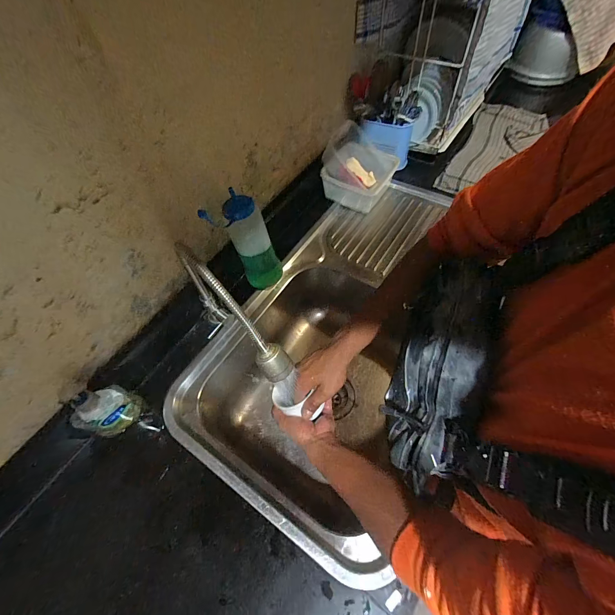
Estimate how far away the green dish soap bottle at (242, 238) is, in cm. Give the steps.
Edges: (223, 203), (280, 278)
Real span ≈ 20.3 cm
Span in pixels = √((280 - 223)² + (278 - 203)²) = 94 px
Focal length ≈ 310 px
Distance from the camera = focal length × real span / span in pixels = 310 × 20.3 / 94 = 66.9 cm
